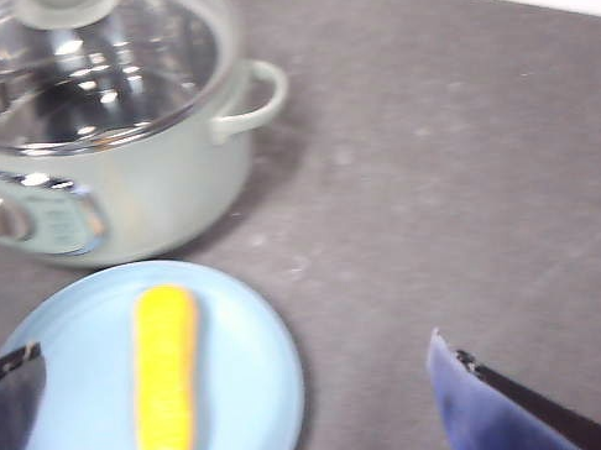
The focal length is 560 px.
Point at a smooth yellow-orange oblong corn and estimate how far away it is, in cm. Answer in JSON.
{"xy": [165, 314], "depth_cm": 36.9}
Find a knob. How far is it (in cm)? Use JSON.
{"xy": [0, 215], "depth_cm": 35.9}
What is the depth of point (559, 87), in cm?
56.2
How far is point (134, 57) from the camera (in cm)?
48.8
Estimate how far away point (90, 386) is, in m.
0.37
